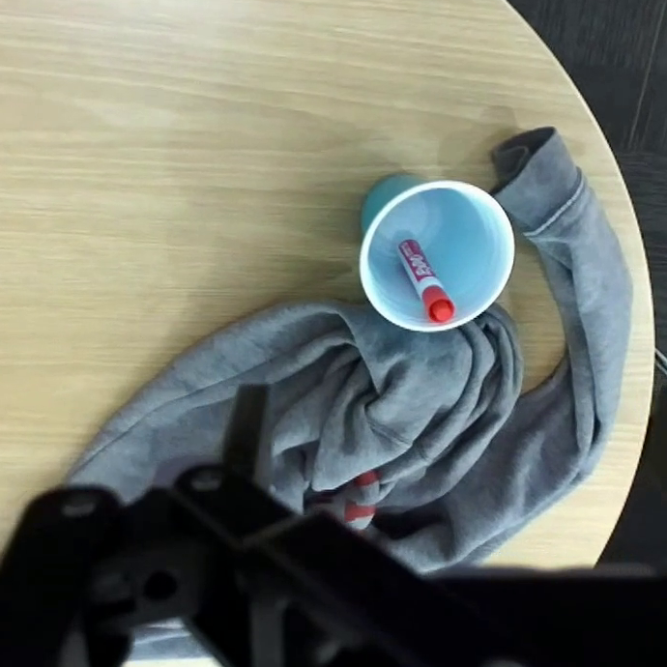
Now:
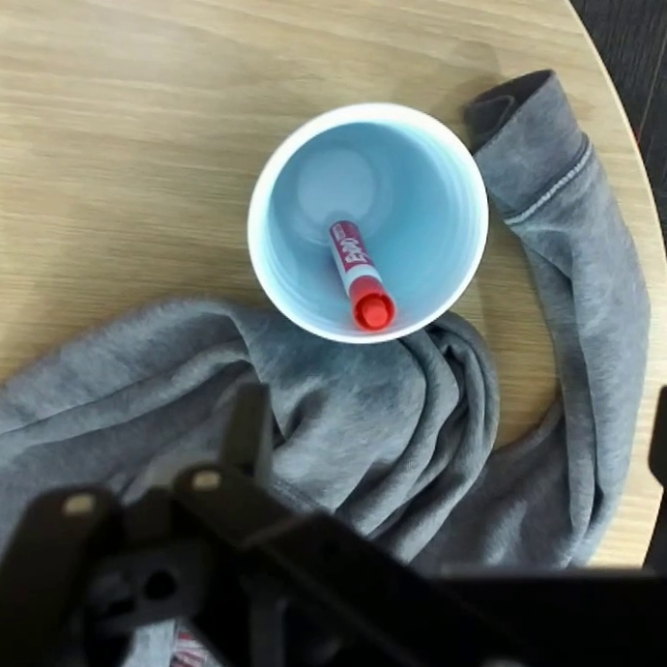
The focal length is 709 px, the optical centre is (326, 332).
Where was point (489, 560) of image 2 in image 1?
[519, 474]
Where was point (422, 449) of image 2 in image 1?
[471, 397]
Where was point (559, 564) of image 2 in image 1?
[569, 477]
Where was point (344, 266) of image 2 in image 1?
[415, 277]
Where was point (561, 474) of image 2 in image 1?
[569, 410]
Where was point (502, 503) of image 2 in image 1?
[526, 433]
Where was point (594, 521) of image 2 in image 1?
[594, 443]
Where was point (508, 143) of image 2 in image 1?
[524, 183]
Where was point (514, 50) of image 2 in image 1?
[527, 109]
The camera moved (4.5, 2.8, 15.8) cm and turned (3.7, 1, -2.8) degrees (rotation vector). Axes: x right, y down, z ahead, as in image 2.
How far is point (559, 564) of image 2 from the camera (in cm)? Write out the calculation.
Same point in image 1: (569, 477)
Lens distortion: small
Corrected for the turn = (569, 477) rotated by (-3.7, -1, 2.8) degrees = (550, 536)
Shift in y = 536 - 564 = -28 px
Pixels from centre = 536 - 332 = 204 px
Depth = (focal length * move down - pixels from centre * move ahead) / shift = (709 * 2.8 - 204 * 15.8) / (-28) = (1985.2 - 3223.2) / (-28) = -1238 / (-28) = 44.2 cm
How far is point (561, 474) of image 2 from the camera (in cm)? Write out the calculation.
Same point in image 1: (569, 410)
Lens distortion: small
Corrected for the turn = (569, 410) rotated by (-3.7, -1, 2.8) degrees = (552, 468)
Shift in x = 552 - 561 = -9 px, too small to triangulate
Estimated depth ≈ 44.9 cm
